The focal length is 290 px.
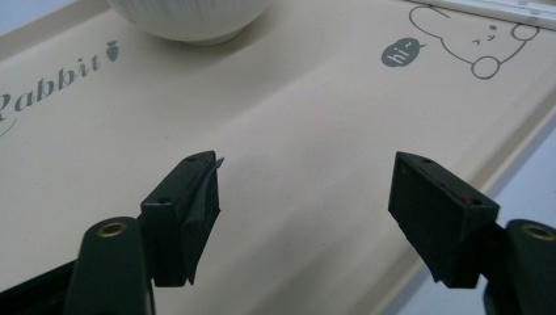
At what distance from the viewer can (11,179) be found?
0.498 ft

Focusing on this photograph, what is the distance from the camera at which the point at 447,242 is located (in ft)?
0.238

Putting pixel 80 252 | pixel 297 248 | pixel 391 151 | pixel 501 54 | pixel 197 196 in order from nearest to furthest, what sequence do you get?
pixel 80 252
pixel 197 196
pixel 297 248
pixel 391 151
pixel 501 54

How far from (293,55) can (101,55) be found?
0.130 metres

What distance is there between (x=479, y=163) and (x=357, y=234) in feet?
0.250

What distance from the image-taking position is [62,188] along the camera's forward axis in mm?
149

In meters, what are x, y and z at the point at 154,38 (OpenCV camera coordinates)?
(-0.087, -0.083, 0.197)

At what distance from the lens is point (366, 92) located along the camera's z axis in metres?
0.170

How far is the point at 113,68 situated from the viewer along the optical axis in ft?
0.609

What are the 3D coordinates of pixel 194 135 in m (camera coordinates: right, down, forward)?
(-0.047, -0.012, 0.160)

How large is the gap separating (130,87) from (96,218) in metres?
0.084

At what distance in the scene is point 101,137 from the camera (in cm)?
16.2

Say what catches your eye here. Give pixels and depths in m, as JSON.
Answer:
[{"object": "bare tray", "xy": [295, 112], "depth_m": 0.165}, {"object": "white bowl", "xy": [189, 16], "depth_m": 0.141}]

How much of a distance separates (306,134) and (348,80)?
0.154 feet

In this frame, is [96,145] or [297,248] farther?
[96,145]

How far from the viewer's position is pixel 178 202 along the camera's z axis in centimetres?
6.9

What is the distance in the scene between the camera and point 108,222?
6.9 cm

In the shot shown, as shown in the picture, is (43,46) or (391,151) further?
(43,46)
